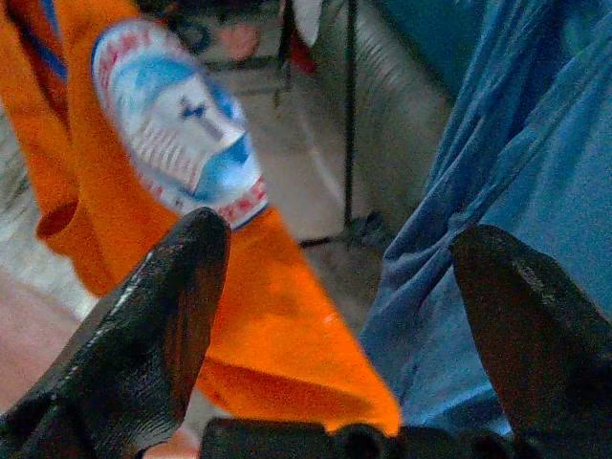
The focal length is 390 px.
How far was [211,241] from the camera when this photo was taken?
89 mm

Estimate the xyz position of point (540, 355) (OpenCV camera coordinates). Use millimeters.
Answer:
(43, 24, 71)

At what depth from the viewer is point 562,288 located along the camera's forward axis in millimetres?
72

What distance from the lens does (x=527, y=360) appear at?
75 millimetres

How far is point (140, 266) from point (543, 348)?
76mm

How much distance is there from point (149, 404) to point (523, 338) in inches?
2.75

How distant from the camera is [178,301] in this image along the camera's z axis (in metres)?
0.069

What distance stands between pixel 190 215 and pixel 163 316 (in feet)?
0.121

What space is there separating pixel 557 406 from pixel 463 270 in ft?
0.127

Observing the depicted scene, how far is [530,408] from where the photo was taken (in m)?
0.074

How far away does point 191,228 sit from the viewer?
8.7 cm

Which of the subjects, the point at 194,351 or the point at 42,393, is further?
the point at 194,351

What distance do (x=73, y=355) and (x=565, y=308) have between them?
0.264 ft

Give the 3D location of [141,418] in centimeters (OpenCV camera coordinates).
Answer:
(-2.7, 3.2, 6.4)

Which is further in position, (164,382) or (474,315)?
(474,315)

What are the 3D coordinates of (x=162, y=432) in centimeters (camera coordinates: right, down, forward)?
(-2.6, 3.7, 6.8)

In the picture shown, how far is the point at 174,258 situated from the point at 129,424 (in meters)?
0.029

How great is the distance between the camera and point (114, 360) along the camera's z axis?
0.188 ft

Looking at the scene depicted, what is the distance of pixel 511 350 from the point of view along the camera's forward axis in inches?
3.17

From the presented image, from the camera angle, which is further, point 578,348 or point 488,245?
point 488,245

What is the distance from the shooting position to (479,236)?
9.6 cm
